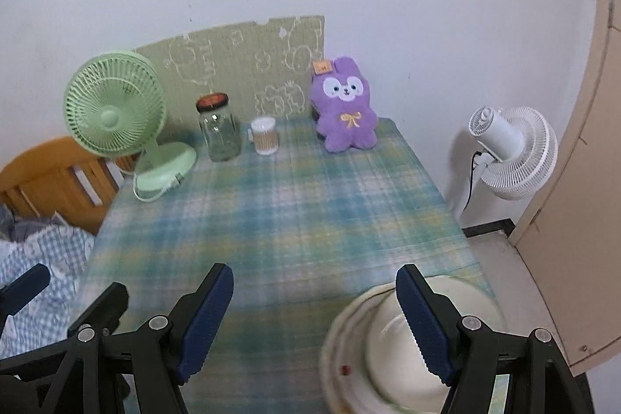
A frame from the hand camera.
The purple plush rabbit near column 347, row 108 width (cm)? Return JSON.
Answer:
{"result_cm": 12.6}
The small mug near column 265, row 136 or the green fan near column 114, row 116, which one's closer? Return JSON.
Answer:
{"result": "green fan"}
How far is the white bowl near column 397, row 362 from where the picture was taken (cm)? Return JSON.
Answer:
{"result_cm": 17.5}
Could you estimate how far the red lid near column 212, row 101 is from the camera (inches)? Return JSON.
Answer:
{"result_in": 19.7}
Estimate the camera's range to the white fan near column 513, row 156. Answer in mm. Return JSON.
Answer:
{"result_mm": 585}
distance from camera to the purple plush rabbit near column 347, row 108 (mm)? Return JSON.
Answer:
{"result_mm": 548}
